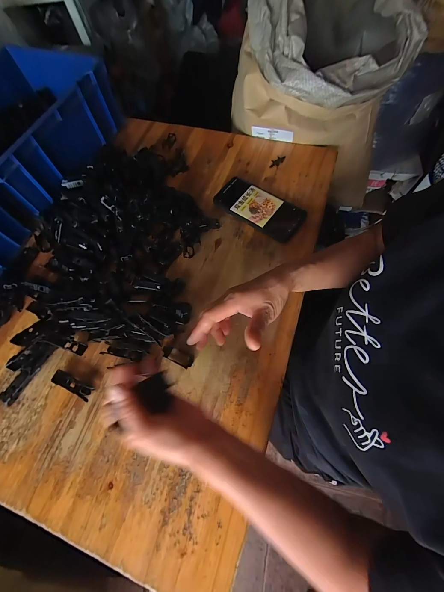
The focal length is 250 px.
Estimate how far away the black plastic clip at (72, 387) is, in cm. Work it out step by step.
Endpoints: (54, 374), (90, 395)
True size ≈ 6.1 cm
Apparent size = sqrt((90 - 54)^2 + (395 - 374)^2) = 42 px
Distance = focal length * true size / apparent size = 250 * 6.1 / 42 = 36.3 cm
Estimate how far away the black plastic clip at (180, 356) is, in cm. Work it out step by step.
Endpoints: (163, 348), (193, 363)
True size ≈ 4.9 cm
Apparent size = sqrt((193 - 163)^2 + (363 - 348)^2) = 34 px
Distance = focal length * true size / apparent size = 250 * 4.9 / 34 = 36.0 cm
